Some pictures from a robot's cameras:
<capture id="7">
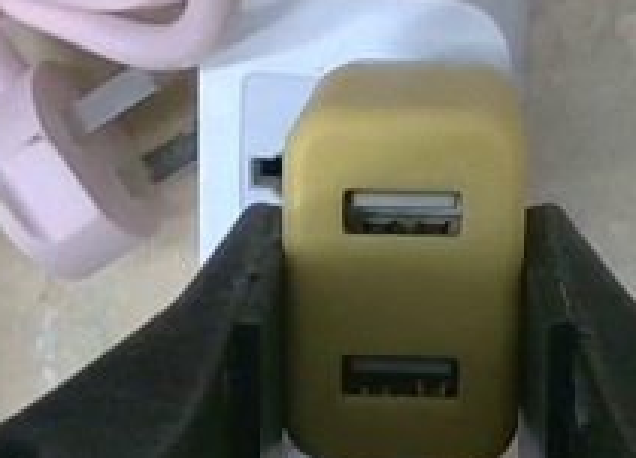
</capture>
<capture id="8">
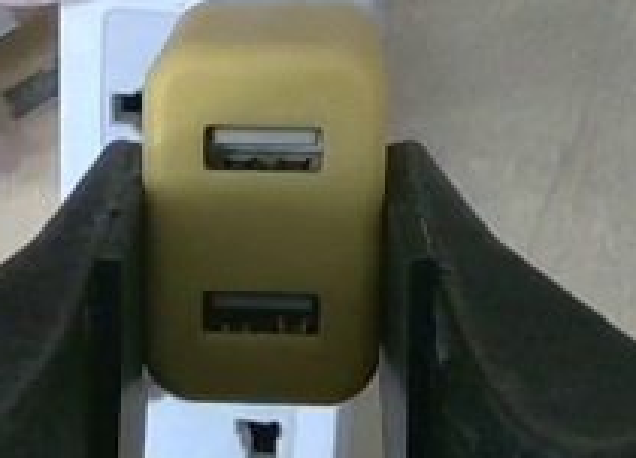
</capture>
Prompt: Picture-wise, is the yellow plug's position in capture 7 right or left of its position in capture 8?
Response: Right.

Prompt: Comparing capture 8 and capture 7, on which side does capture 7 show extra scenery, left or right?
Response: Left.

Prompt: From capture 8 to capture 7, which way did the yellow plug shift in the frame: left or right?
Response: Right.

